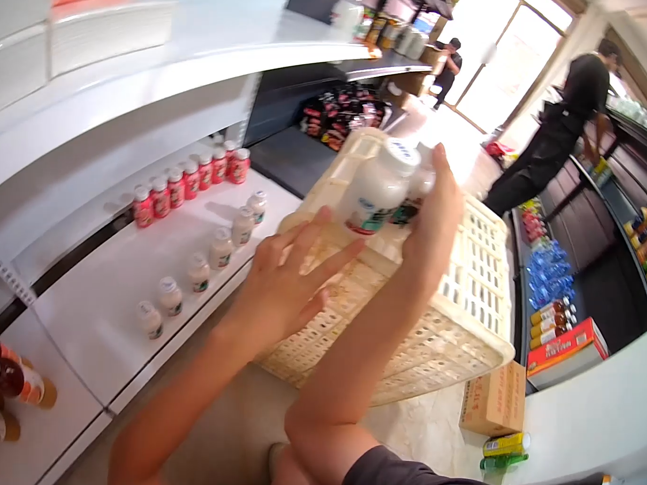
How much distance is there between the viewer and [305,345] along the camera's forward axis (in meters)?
0.559

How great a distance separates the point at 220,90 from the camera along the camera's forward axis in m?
0.709

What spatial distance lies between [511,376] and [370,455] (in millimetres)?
1041

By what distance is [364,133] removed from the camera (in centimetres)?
54.7

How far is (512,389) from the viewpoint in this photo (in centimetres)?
87.9

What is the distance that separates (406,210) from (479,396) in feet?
3.117

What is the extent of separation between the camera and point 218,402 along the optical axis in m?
0.685

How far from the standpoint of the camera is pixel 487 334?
0.340 metres

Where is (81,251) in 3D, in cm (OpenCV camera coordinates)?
(-65.5, 2.2, 58.7)

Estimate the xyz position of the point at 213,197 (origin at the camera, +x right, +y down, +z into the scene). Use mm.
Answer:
(-354, -148, 887)

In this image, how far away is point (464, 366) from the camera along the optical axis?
40.7 centimetres

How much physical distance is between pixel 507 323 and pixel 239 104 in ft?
2.954

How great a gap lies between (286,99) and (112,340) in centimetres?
105.5

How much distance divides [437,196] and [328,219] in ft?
0.402

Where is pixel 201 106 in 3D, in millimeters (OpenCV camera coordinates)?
(-336, -386, 699)

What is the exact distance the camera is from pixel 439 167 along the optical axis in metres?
0.276

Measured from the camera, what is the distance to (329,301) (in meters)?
0.425

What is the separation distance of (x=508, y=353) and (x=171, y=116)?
34.84 inches
